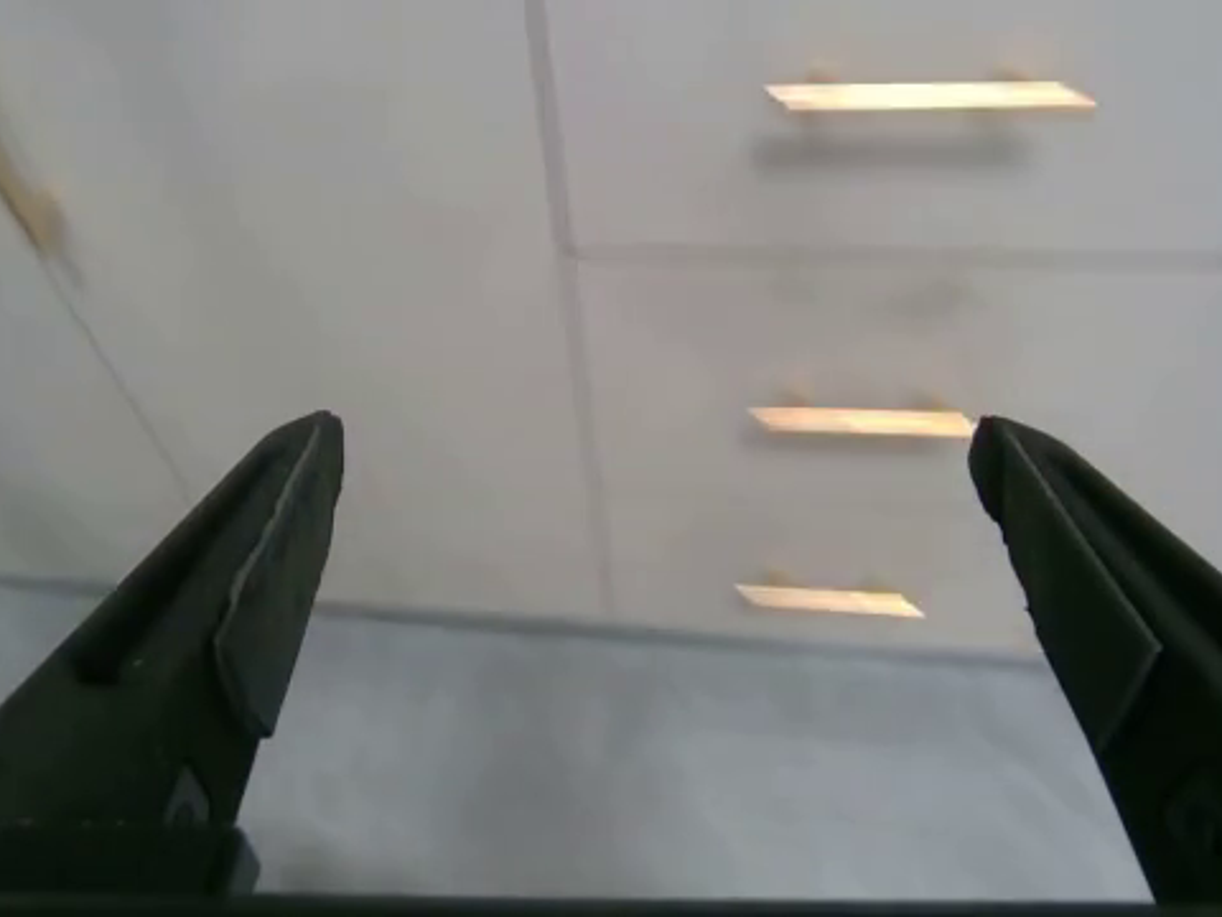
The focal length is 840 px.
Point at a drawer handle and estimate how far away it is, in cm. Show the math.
Pixel: (1009, 92)
Endpoints: (772, 95), (1085, 95)
Apparent size = 1085 - 772 = 313 px
Physical size ~ 16.2 cm
Depth = focal length * physical size / apparent size = 840 * 16.2 / 313 = 43.5 cm
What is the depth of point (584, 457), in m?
0.721
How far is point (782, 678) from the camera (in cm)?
89.2
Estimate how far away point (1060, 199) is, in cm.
49.7
